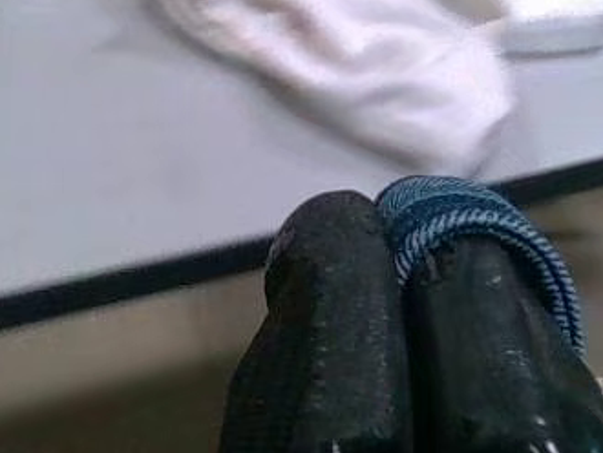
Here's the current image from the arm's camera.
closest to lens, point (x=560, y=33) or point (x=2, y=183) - Point (x=2, y=183)
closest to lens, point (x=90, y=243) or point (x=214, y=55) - Point (x=90, y=243)
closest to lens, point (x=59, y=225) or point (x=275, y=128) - Point (x=59, y=225)
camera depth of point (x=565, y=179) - 0.282 metres
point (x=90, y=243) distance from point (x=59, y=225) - 0.016 metres
